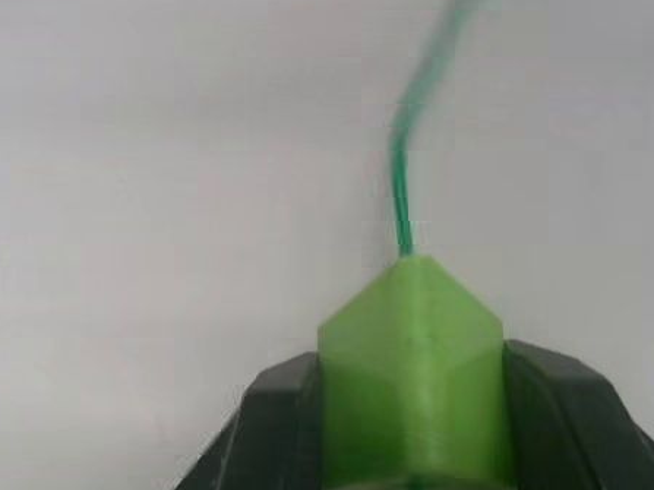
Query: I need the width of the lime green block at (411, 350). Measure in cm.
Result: 2.8 cm
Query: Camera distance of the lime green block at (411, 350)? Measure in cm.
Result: 8.1 cm
